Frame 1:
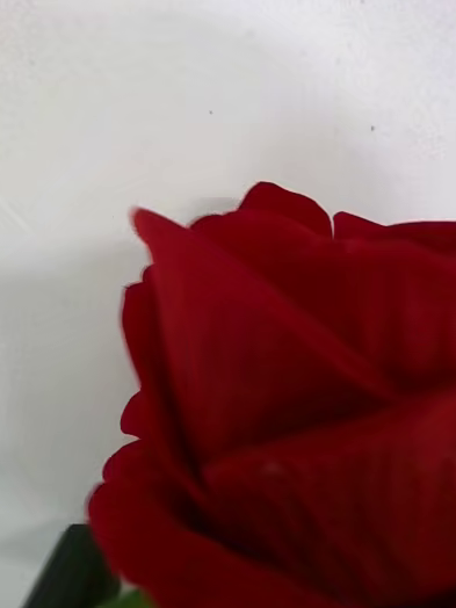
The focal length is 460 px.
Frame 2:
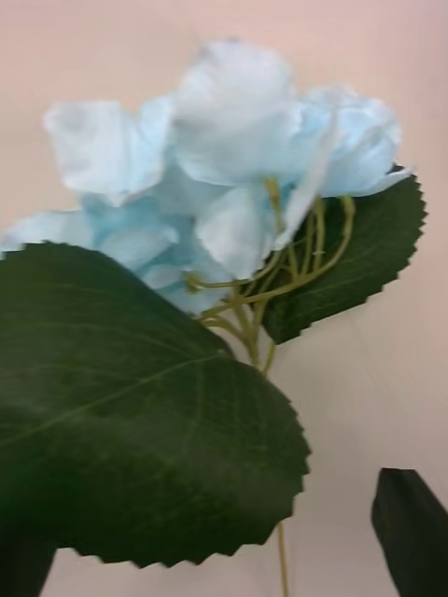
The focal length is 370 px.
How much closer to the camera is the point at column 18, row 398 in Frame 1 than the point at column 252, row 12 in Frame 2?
83 millimetres
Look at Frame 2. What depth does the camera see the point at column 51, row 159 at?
165 millimetres
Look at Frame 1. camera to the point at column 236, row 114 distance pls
98 millimetres
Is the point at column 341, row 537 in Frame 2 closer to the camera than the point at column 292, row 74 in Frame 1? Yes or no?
no
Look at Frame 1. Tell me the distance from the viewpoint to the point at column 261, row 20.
96 millimetres
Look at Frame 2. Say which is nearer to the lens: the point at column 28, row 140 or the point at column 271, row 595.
the point at column 28, row 140
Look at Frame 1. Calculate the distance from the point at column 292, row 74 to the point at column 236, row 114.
15 millimetres
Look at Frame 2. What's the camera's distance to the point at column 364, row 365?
203 millimetres
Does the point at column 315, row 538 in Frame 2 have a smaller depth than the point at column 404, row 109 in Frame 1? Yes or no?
no
